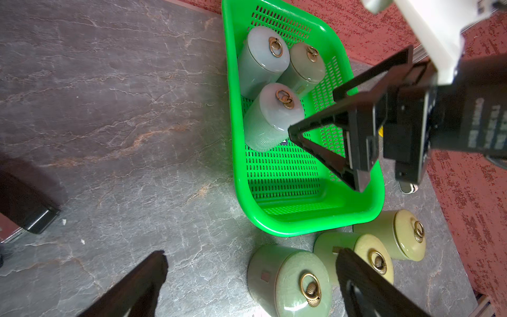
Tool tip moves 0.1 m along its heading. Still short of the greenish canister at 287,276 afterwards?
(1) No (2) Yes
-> (1)
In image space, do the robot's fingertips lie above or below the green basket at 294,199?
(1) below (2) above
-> (1)
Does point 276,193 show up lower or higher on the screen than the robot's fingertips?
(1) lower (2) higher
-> (2)
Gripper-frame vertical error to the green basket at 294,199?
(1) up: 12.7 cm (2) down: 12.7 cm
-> (2)
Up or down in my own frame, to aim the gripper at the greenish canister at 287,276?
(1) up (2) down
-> (2)
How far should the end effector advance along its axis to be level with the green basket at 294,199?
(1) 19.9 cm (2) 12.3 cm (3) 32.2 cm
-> (1)
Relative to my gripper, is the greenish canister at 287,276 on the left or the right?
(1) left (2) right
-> (2)
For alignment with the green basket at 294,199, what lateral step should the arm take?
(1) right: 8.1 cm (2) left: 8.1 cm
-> (1)
